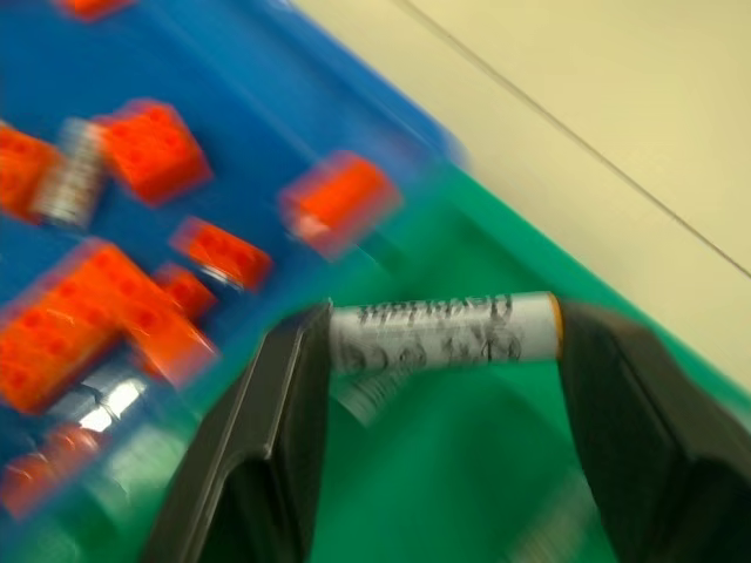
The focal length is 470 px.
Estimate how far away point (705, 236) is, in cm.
20.8
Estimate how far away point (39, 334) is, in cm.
16.2
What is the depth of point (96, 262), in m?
0.171
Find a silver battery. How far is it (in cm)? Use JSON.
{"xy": [66, 202], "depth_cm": 18.7}
